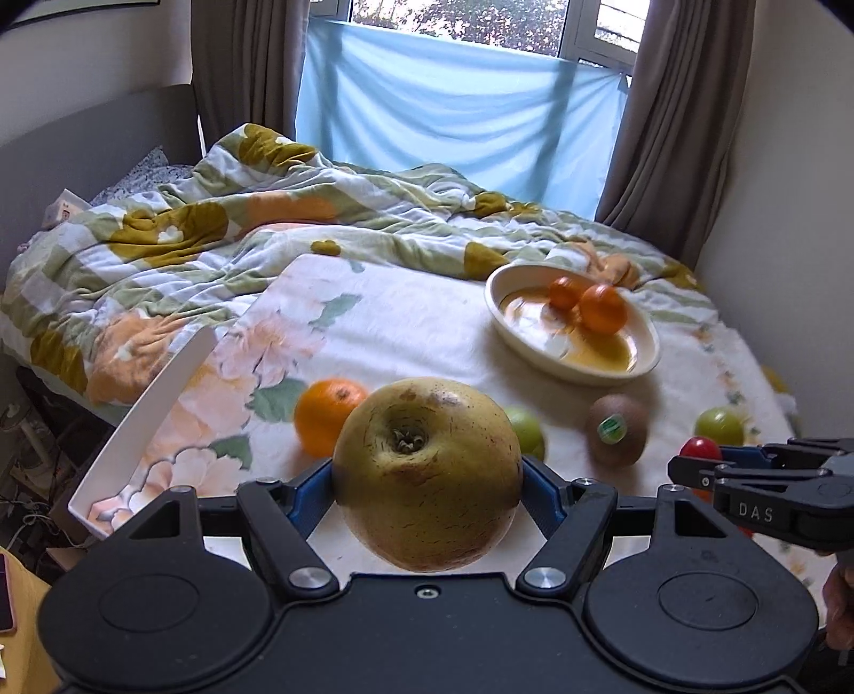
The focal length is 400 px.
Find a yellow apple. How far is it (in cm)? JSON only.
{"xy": [425, 461], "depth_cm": 10.7}
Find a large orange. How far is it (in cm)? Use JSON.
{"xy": [321, 410], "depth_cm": 23.7}
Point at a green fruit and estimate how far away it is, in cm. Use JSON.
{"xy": [719, 425], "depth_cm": 27.9}
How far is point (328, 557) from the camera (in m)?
0.210
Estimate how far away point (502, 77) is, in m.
1.178
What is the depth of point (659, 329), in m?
0.472
